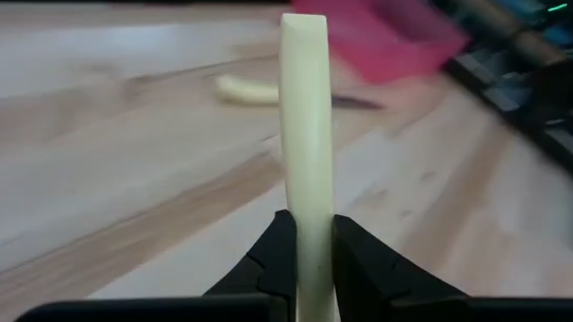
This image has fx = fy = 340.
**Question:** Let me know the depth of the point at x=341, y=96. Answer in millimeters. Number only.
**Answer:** 383

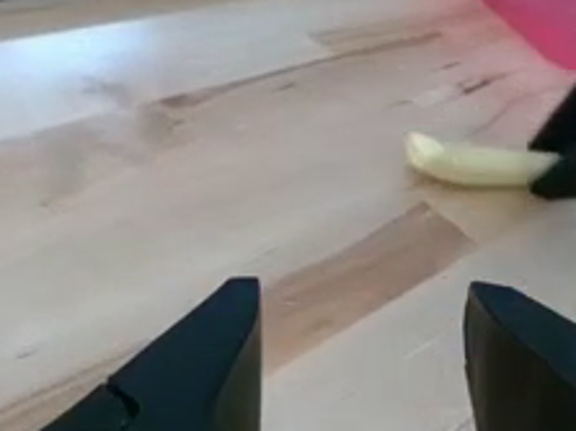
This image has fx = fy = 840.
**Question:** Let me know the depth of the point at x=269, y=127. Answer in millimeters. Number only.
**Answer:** 351

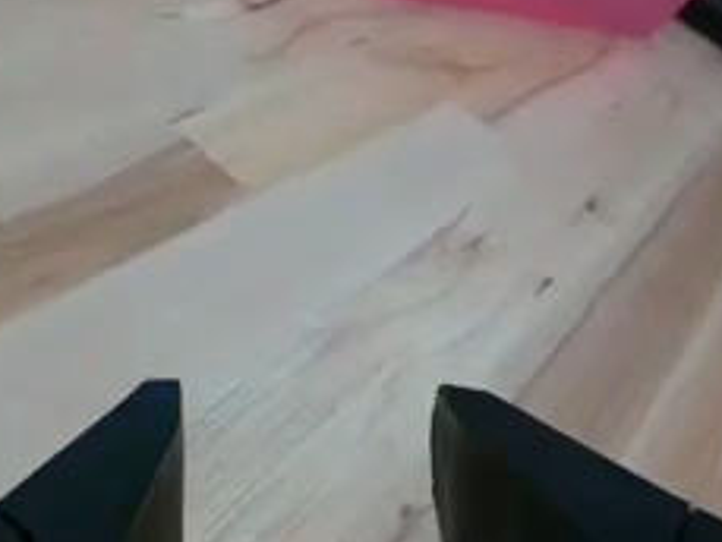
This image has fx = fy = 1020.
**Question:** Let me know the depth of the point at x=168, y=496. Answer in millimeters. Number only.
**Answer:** 87

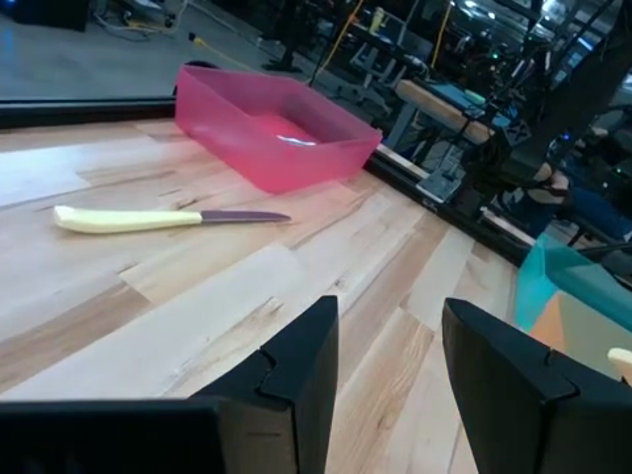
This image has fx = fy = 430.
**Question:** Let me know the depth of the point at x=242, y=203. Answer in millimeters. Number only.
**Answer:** 446

